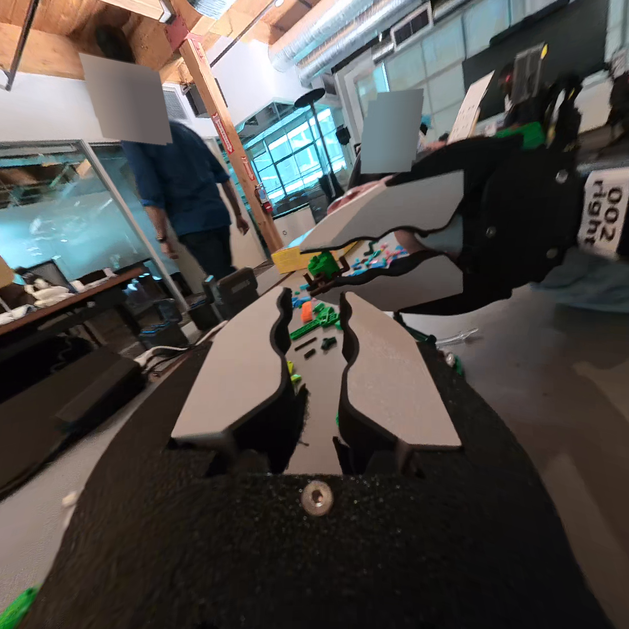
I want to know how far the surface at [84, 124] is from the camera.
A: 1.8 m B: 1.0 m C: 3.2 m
C: 3.2 m
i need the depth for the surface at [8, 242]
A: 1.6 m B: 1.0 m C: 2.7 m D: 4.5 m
C: 2.7 m
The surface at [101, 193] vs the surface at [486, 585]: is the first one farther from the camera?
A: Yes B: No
A: Yes
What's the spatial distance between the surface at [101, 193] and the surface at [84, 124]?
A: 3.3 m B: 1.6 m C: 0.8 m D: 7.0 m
C: 0.8 m
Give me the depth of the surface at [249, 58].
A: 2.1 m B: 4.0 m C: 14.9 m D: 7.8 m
B: 4.0 m
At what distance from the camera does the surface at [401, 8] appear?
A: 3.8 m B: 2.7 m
A: 3.8 m
